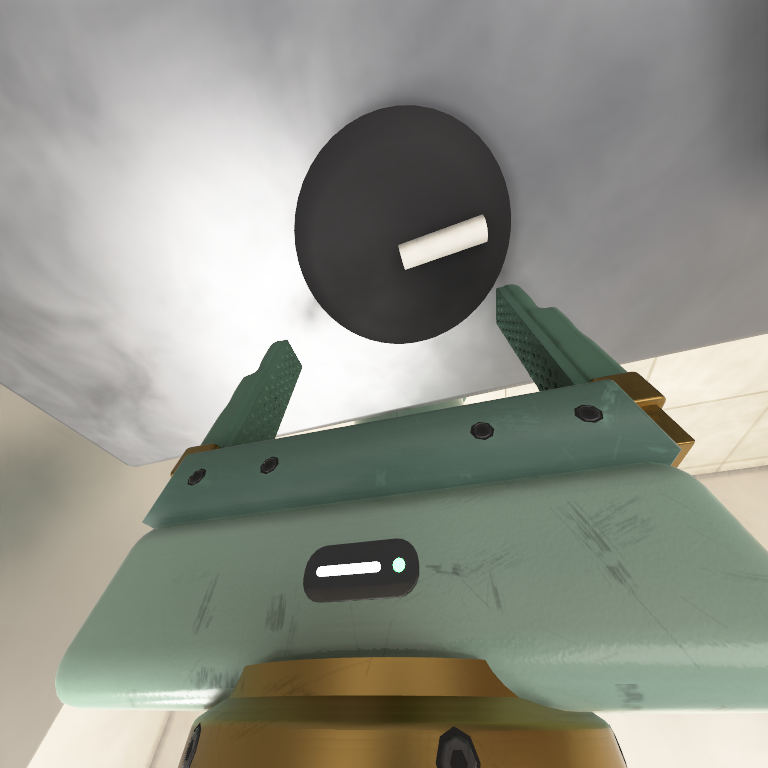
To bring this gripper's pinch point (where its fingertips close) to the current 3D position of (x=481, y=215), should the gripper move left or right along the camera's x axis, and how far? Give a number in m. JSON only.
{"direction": "right", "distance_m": 0.034}

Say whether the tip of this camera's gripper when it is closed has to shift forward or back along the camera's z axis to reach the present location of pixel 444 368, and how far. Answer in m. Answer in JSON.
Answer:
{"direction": "forward", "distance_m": 0.045}

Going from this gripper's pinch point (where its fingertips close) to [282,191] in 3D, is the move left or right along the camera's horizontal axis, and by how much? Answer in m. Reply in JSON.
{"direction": "left", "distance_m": 0.050}

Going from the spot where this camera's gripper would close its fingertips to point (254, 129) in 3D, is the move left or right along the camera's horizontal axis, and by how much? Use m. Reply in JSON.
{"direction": "left", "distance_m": 0.057}

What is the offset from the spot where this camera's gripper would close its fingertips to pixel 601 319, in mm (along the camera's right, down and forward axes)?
(131, -11, 20)

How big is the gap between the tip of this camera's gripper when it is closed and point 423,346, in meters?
0.041

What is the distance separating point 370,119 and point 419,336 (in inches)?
3.27

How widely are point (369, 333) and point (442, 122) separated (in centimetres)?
8.2

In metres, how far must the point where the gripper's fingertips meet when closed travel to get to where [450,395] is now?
0.086

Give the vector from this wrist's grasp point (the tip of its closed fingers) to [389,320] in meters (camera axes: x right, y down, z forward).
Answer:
(0.000, -0.002, -0.018)

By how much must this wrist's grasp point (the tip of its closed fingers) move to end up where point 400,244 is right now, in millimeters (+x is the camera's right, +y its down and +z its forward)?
(4, -27, -39)

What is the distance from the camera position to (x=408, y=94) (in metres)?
0.109

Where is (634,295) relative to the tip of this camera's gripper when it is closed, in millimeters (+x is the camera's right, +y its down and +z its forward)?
(142, -23, 10)

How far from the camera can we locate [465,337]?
0.179 metres

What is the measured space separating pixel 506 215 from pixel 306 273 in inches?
3.35

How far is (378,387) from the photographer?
0.207 meters

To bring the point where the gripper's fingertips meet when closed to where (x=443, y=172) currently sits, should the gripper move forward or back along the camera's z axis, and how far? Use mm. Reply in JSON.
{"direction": "back", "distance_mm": 54}

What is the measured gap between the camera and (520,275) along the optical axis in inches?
6.04

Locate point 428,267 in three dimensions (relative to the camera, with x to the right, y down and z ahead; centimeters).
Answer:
(1.9, -4.9, 11.6)

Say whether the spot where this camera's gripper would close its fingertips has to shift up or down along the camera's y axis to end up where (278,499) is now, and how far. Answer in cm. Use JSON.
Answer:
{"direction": "down", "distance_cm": 5.3}
